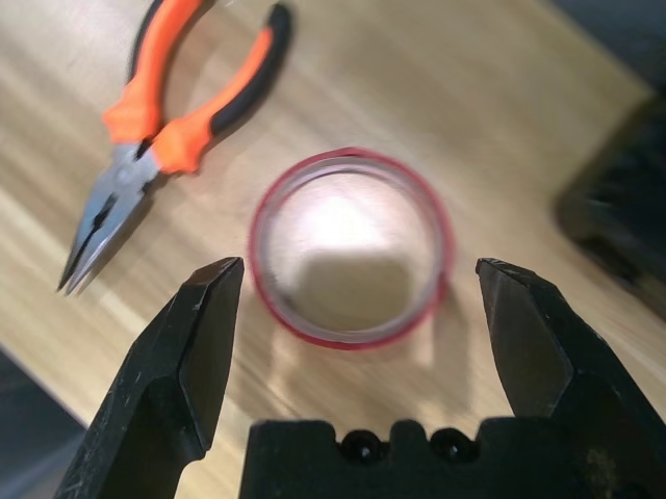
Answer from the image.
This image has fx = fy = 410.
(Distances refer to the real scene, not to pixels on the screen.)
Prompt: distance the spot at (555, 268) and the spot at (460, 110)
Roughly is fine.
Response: Best guess: 83 mm.

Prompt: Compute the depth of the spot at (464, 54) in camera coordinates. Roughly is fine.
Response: Roughly 188 mm from the viewpoint.

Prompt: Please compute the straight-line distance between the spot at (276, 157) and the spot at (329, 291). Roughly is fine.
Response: Just about 66 mm.

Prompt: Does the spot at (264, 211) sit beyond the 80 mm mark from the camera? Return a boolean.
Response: True

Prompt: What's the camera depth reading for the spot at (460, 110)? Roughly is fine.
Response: Looks like 187 mm.

